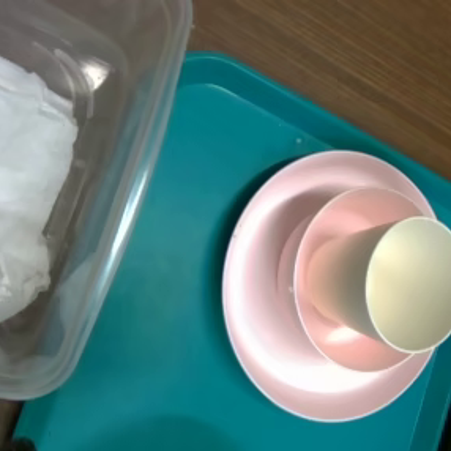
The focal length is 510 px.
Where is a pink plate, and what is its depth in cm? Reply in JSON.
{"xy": [327, 393], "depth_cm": 36.5}
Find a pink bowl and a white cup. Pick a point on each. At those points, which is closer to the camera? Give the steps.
Pink bowl: at (369, 207), depth: about 33.6 cm
White cup: at (387, 273), depth: about 28.0 cm
Comparison: 28.0 < 33.6
Closer to the camera: white cup
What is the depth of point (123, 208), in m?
0.205
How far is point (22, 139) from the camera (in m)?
0.249
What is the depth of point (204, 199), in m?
0.325
